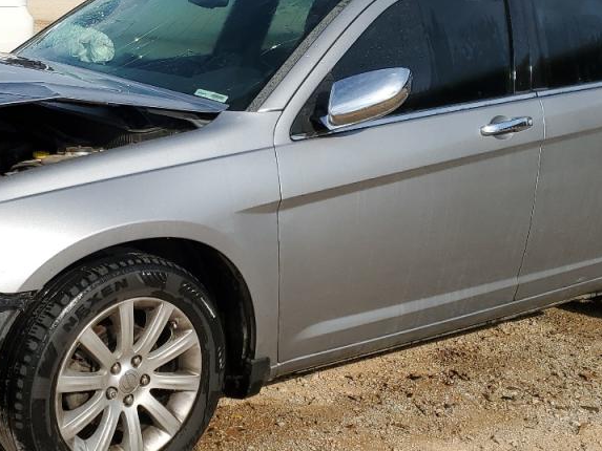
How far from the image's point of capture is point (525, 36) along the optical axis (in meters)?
4.49

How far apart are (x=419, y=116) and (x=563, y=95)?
838 mm

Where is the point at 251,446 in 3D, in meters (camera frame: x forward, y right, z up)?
(3.94, -0.18, -0.81)

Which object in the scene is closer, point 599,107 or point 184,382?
point 184,382

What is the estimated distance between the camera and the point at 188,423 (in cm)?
355

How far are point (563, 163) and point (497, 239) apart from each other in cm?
45

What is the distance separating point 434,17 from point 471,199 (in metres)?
0.70

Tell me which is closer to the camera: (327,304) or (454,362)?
(327,304)

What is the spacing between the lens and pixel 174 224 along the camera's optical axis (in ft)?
11.0

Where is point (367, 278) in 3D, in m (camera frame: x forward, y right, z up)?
(3.95, 0.23, -0.19)

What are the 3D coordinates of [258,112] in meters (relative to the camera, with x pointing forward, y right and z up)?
(3.65, -0.14, 0.38)

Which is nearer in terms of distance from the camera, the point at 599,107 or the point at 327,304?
the point at 327,304

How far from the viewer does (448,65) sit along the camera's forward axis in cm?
419

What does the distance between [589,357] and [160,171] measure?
2.68m

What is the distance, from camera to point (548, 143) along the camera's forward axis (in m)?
4.46

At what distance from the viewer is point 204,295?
11.5 ft

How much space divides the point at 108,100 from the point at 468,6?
1577 millimetres

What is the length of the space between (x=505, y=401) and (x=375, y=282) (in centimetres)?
102

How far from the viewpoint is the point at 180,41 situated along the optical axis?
425 centimetres

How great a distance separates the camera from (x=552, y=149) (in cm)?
448

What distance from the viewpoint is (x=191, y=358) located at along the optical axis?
3.52 meters
